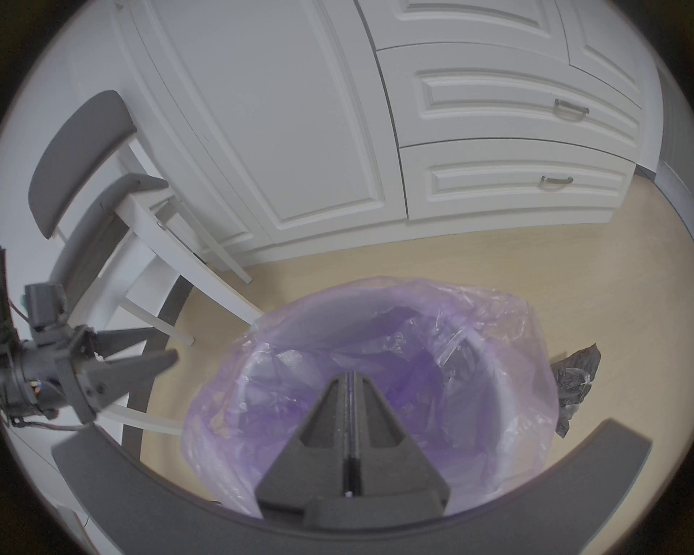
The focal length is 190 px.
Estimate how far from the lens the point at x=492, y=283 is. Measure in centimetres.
36.4 centimetres.
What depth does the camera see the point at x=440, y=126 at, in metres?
0.264 metres.
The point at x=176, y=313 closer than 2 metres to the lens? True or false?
True.
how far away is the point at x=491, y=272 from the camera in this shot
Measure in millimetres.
380 millimetres.
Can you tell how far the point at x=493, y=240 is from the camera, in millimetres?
426 millimetres.
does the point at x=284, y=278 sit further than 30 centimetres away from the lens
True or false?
True.
